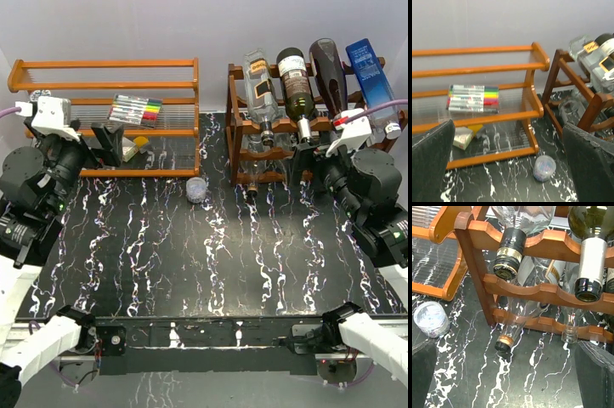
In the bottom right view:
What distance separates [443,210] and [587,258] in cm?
30.2

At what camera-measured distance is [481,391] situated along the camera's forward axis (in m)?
0.471

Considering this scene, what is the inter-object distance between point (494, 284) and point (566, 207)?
20.8cm

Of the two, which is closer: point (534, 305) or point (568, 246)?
point (568, 246)

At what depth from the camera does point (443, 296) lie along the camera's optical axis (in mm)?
549

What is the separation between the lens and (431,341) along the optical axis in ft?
1.733

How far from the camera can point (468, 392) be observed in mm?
472

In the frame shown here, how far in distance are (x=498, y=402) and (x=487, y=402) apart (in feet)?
0.068

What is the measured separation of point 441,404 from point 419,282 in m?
0.288

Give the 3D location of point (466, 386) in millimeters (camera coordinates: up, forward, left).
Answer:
(-150, 478, 88)

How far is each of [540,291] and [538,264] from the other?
186 mm

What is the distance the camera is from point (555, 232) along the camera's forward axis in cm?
30.1

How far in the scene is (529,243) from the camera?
32.1cm

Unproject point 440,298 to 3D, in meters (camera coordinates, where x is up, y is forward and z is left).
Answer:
(0.018, 0.583, 0.164)

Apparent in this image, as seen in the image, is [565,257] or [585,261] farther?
[565,257]

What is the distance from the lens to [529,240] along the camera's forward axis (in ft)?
1.062

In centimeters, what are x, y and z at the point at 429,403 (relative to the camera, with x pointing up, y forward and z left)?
(-17.8, 46.6, 15.3)

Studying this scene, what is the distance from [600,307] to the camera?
391 mm

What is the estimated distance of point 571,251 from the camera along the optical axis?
30.6 cm

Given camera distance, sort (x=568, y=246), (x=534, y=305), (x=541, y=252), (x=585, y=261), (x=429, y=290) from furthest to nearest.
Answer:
(x=429, y=290) > (x=534, y=305) > (x=541, y=252) > (x=568, y=246) > (x=585, y=261)

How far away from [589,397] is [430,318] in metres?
0.426

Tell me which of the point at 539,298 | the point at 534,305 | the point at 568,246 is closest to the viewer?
the point at 568,246
